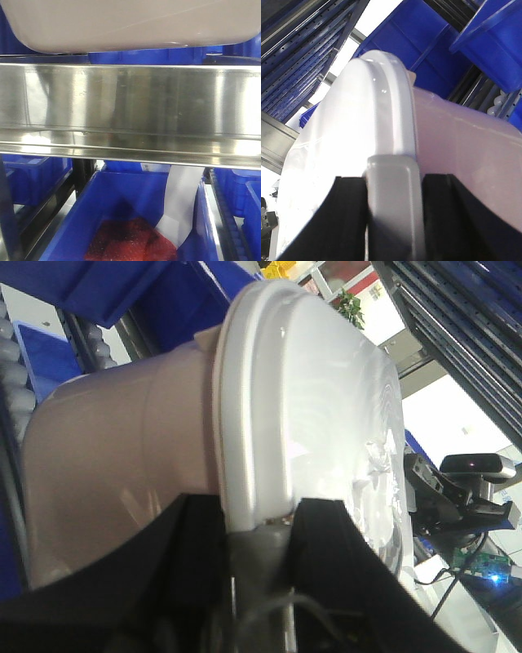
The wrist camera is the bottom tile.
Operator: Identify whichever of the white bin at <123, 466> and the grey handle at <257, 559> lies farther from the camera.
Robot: the white bin
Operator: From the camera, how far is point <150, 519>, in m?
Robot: roughly 0.148 m
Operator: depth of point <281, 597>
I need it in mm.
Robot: roughly 108 mm
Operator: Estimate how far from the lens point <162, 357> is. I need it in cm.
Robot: roughly 15.6 cm
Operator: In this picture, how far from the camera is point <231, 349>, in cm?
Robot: roughly 12.0 cm
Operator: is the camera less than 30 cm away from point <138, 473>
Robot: yep
